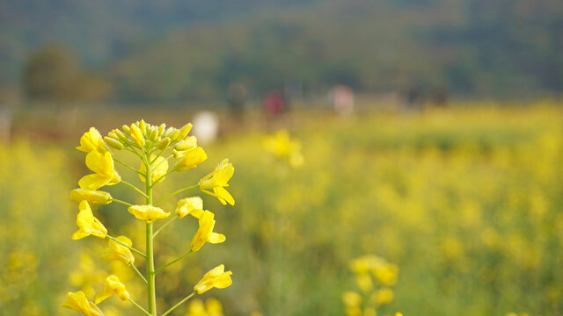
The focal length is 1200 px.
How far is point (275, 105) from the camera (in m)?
13.67
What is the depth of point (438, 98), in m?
15.84
